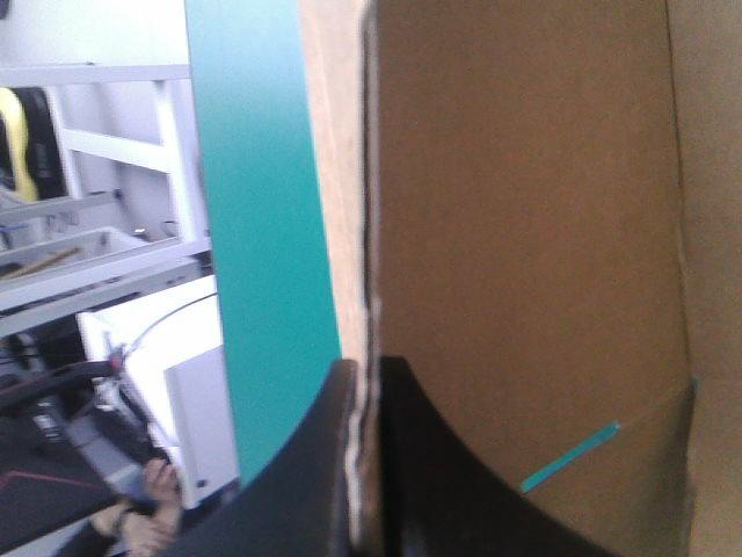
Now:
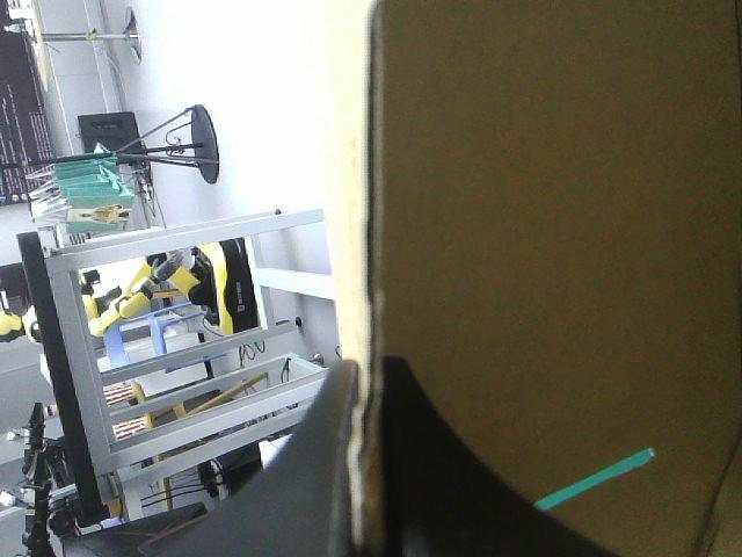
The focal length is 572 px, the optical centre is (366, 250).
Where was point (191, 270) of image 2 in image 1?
out of view
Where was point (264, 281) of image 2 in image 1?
[74, 144]
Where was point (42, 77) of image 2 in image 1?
out of view
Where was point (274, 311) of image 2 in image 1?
[87, 179]
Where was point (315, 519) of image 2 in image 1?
on the gripper
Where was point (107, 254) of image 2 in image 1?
out of view
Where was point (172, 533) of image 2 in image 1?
out of view
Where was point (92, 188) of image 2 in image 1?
out of view
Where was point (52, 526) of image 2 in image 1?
out of view
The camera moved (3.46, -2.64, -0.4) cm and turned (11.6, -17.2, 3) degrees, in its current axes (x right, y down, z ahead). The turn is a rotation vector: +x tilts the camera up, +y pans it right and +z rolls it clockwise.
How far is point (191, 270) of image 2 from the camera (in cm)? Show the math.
In image 1: out of view, so can't triangulate
Depth ≈ 354.7 cm
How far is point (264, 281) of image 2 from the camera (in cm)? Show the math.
In image 1: (74, 144)
Lens distortion: small
Corrected for the turn = (74, 144) rotated by (-11.6, 17.2, -3) degrees = (268, 276)
Disparity in y = 276 − 281 = -5 px, too small to triangulate
Depth ≈ 337.1 cm
